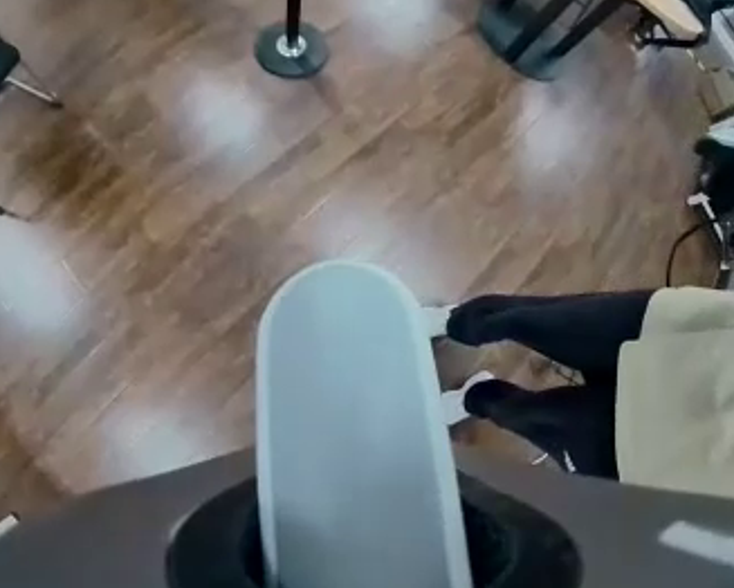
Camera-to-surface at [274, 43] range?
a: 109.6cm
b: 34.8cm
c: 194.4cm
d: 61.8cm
a
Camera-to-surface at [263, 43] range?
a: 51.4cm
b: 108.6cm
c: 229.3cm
b
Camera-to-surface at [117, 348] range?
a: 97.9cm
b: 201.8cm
a
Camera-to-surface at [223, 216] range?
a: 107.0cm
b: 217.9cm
a
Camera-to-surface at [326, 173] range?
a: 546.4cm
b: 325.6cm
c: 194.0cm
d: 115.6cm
d
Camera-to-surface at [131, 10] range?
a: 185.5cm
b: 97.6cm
b
